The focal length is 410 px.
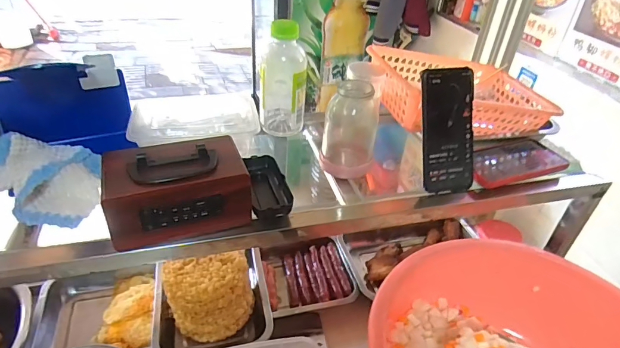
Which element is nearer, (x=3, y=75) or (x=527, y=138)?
(x=3, y=75)

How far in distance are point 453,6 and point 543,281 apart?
4.821 feet

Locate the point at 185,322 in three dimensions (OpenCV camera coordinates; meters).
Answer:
(-0.202, 0.239, 0.654)

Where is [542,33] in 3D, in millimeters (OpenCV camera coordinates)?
(798, -481, 1389)

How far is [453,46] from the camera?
1.869 meters

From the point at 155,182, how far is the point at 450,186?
381 mm

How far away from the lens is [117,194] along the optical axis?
40.7 cm

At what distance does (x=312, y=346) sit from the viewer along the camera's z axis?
24.76 inches

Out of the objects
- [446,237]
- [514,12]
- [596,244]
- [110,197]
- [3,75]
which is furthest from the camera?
[596,244]

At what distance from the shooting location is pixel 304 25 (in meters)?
1.863

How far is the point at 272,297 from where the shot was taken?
2.576 feet

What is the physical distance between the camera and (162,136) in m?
0.556

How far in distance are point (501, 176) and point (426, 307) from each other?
0.830 feet

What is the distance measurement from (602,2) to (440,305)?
1.085 metres

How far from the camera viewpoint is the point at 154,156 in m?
0.446

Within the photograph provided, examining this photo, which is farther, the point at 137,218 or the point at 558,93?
the point at 558,93

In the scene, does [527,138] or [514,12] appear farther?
[514,12]

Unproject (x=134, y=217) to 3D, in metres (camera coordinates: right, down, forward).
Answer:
(-0.182, 0.045, 0.420)

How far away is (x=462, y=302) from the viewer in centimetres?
74.4

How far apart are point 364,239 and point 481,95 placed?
41.5 cm

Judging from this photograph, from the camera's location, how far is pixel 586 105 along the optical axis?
4.247 ft

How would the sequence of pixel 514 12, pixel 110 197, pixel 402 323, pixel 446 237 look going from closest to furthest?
1. pixel 110 197
2. pixel 402 323
3. pixel 514 12
4. pixel 446 237

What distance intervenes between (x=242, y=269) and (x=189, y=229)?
0.732ft
